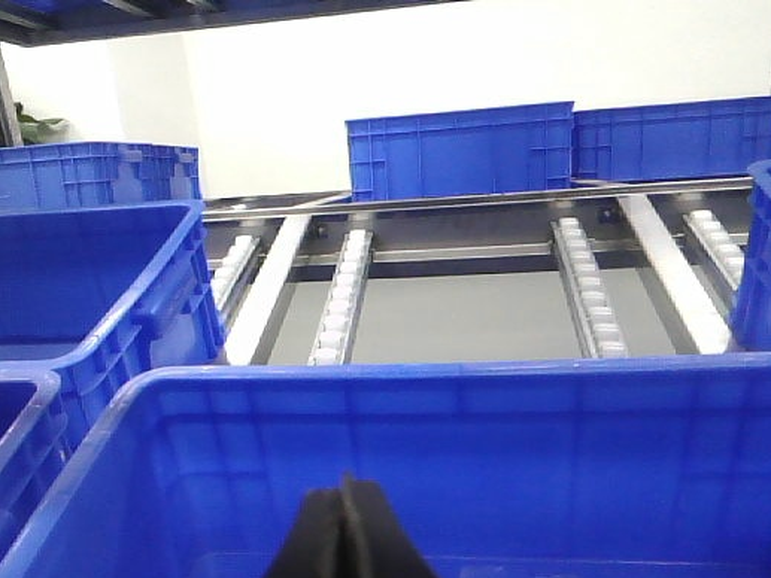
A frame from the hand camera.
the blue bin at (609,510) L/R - Right.
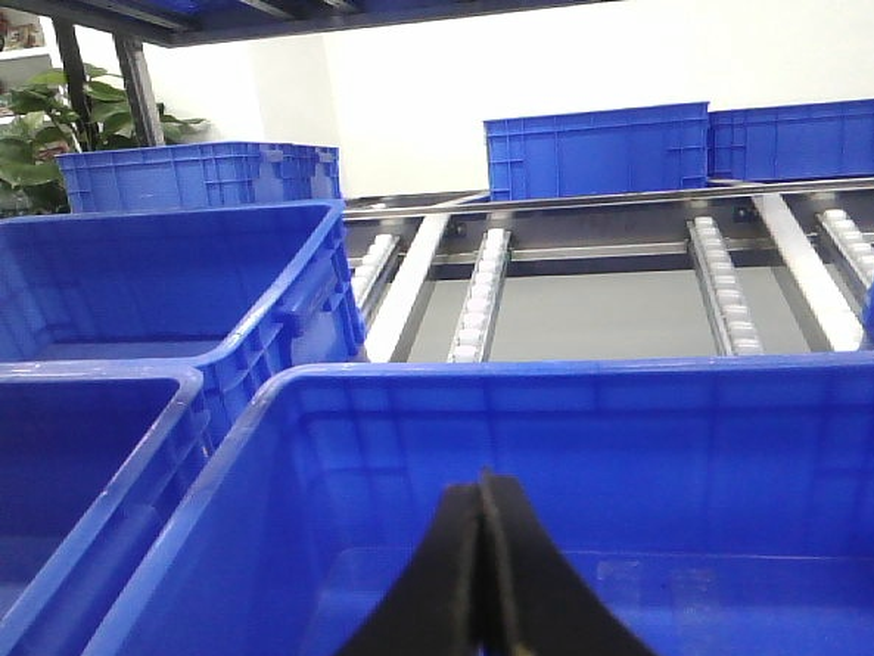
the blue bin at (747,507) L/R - Right.
